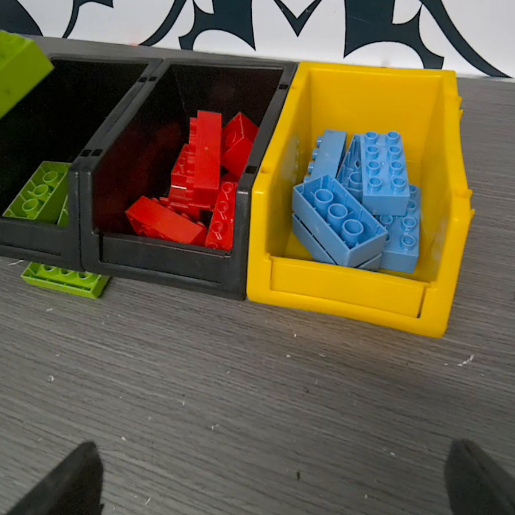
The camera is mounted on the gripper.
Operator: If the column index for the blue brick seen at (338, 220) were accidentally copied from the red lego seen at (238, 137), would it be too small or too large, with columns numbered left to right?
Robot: Too small.
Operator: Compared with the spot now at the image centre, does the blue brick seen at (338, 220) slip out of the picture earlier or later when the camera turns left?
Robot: Earlier.
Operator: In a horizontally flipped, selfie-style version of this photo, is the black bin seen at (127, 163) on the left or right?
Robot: Right.
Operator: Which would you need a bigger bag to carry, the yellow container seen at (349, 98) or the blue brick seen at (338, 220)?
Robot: The yellow container.
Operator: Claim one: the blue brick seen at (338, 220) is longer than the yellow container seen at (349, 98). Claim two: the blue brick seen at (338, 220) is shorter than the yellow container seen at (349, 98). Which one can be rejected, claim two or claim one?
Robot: Claim one.
